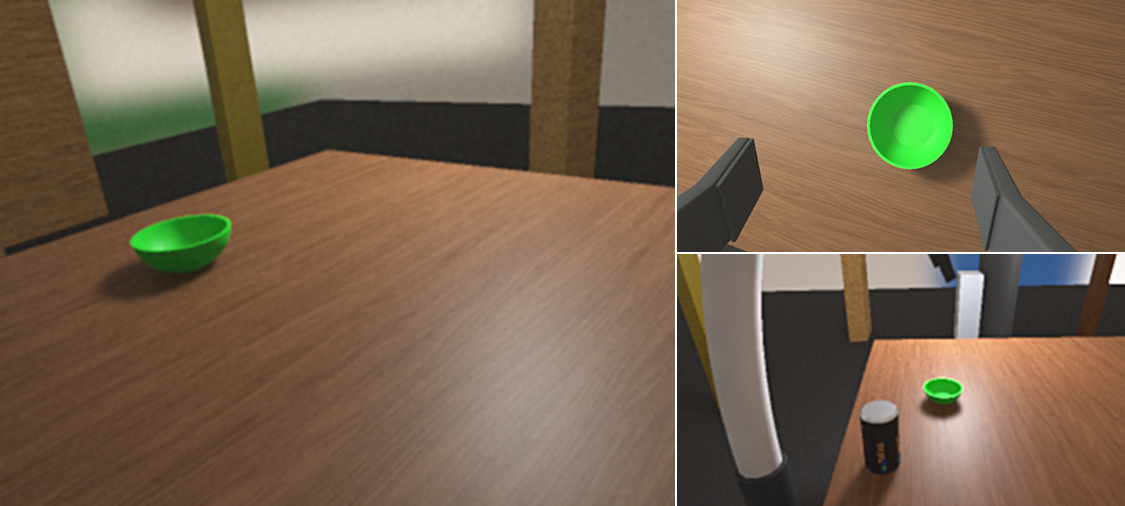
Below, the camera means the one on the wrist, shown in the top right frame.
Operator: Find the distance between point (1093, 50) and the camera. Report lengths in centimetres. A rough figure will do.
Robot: 40 cm.
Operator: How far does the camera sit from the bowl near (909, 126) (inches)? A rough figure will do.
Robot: 17 in.
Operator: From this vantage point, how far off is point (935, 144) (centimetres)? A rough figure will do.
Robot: 42 cm.
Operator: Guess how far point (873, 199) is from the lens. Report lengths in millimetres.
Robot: 441 mm.
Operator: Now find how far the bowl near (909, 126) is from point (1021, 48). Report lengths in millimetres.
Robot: 154 mm.
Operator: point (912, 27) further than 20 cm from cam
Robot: Yes.
